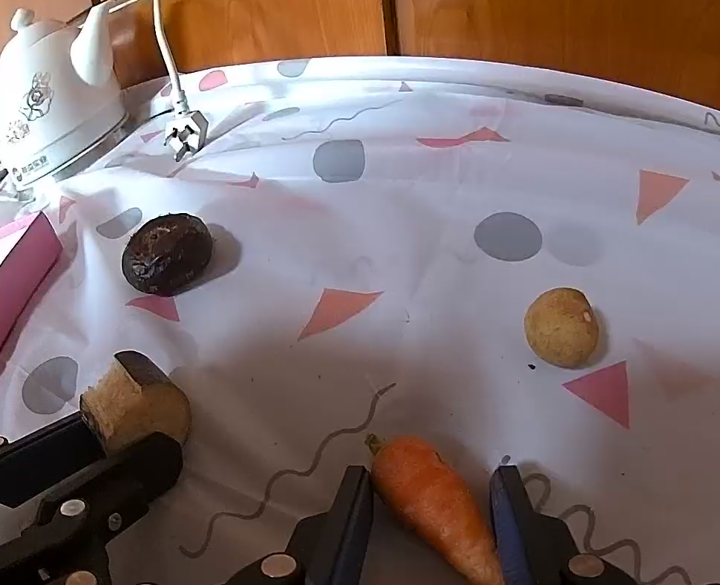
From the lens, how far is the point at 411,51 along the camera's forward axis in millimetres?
354

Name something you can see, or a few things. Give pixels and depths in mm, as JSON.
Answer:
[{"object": "carrot", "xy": [437, 504], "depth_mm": 100}]

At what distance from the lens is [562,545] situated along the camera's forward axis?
74 millimetres

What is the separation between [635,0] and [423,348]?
30.9 cm

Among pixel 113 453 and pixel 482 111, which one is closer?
pixel 113 453

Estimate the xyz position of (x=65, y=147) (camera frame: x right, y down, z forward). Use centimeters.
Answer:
(-29.1, -15.0, 36.4)

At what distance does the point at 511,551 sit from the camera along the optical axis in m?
0.079

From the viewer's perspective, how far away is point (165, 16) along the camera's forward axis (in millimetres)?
400

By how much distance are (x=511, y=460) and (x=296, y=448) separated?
0.065 m

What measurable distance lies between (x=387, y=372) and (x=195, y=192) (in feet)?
0.561

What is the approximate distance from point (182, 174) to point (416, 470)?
248 mm

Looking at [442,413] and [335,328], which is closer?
[442,413]

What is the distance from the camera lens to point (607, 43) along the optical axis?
0.274 m

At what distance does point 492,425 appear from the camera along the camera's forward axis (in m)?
0.131

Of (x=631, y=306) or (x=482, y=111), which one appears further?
(x=482, y=111)

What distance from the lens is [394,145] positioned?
230mm

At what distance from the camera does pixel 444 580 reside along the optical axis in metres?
0.097

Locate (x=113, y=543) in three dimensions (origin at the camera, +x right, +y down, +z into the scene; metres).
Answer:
(-0.081, 0.073, 0.112)
